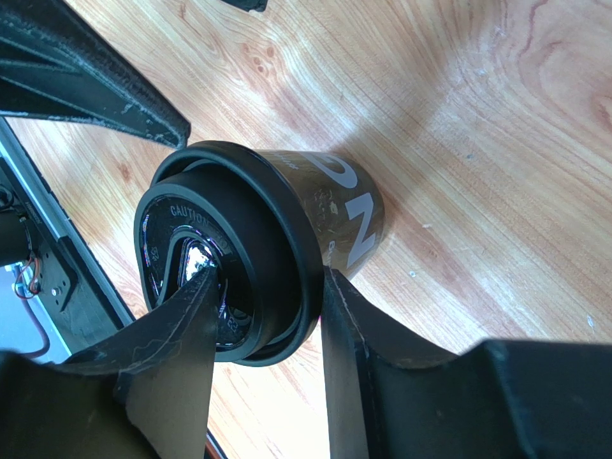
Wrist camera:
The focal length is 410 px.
the spot at pixel [344, 161] farther than the spot at pixel [292, 215] by: 77 mm
estimated depth of the spot at pixel [124, 227]: 358 mm
closer: the spot at pixel [148, 58] or the spot at pixel [399, 36]: The spot at pixel [399, 36]
larger camera distance the spot at pixel [350, 157] or the spot at pixel [25, 252]: The spot at pixel [25, 252]
3D dist the spot at pixel [344, 161] to the spot at pixel [399, 36]: 62 mm
